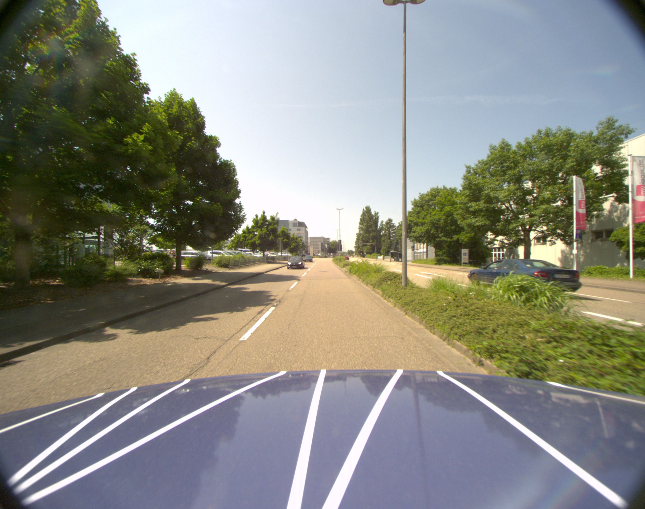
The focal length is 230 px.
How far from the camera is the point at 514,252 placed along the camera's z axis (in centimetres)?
3641

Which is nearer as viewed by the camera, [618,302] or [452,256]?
[618,302]

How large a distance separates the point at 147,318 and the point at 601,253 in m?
38.9

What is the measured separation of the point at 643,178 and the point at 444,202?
2046 cm

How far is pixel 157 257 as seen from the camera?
15.0m

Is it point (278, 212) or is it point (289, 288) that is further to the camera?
point (278, 212)

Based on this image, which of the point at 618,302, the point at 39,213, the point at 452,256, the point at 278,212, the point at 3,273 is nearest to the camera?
the point at 39,213

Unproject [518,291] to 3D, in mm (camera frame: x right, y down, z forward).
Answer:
(3619, 634, 4207)

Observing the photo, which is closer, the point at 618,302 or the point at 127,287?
the point at 618,302

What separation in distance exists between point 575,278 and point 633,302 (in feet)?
11.5

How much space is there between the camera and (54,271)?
10.7 m

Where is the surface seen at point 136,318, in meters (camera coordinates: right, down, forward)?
(-5.01, 1.65, 6.07)

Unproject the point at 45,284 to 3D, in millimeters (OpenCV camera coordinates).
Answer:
(-11487, 1138, 9343)

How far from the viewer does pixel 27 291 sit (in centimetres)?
744

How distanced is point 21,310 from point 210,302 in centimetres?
472

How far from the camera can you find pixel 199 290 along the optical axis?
10.4m

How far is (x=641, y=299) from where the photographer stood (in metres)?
8.66

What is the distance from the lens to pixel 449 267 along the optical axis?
28901mm

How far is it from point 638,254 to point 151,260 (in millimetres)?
31602

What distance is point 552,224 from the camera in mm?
18195

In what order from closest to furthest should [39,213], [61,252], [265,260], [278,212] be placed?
[39,213], [61,252], [265,260], [278,212]

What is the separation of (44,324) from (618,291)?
15.3 meters

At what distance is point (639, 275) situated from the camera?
13613 millimetres
